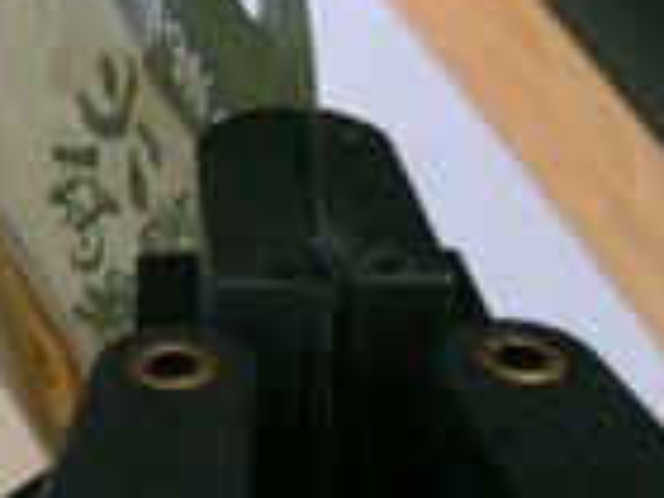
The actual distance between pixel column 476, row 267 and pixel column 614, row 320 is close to 4.9 centimetres.
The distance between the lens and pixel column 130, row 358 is 7.1 centimetres.
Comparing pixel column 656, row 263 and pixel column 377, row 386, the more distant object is pixel column 656, row 263.
